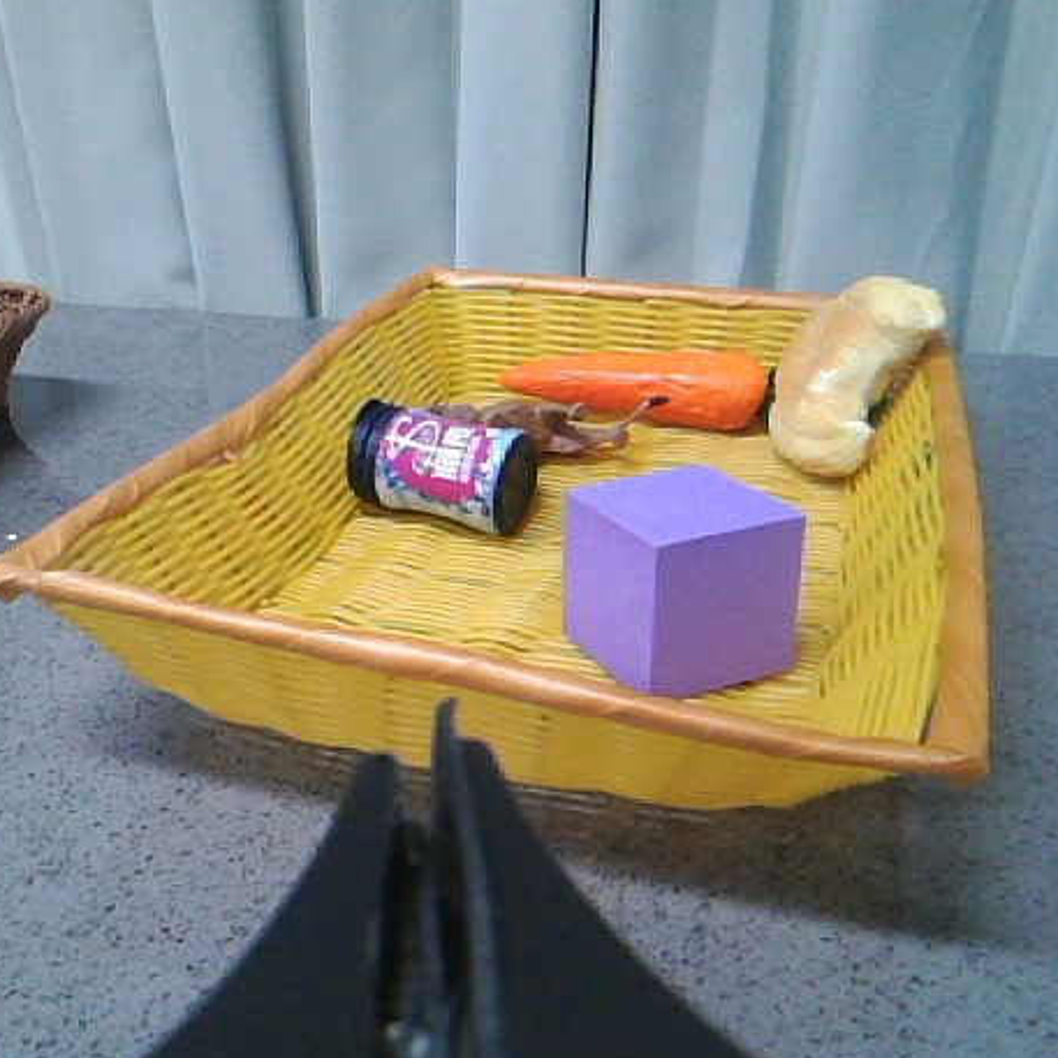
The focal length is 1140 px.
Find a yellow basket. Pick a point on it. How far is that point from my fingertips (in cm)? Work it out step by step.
Where the fingertips would meet: at (433, 837), depth ≈ 11.7 cm
Yellow basket: at (369, 637), depth ≈ 32.3 cm
Forward = object depth − fingertip depth = 32.3 − 11.7 = 20.6 cm
Right of the fingertips ≈ -1.3 cm
Down from the fingertips ≈ 0.0 cm
Distance = √(forward² + right² + down²) = √(20.6² + (-1.3)² + 0.0²) = 20.6 cm
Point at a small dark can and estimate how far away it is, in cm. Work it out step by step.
Location: (420, 459)
Edges: (347, 446), (533, 487)
Apparent size = √((533 − 347)² + (487 − 446)²) = 190 px
Actual size ≈ 8.6 cm
Depth = focal length × actual size / apparent size = 1140 × 8.6 / 190 = 51.6 cm
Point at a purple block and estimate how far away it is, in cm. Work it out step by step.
Location: (681, 568)
Edges: (565, 576), (799, 585)
Apparent size = √((799 − 565)² + (585 − 576)²) = 234 px
Actual size ≈ 8.1 cm
Depth = focal length × actual size / apparent size = 1140 × 8.1 / 234 = 39.5 cm
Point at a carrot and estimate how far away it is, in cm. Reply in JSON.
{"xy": [714, 387], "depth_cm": 59.0}
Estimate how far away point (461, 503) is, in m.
0.501
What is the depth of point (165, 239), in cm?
82.5
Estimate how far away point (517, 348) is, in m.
0.647
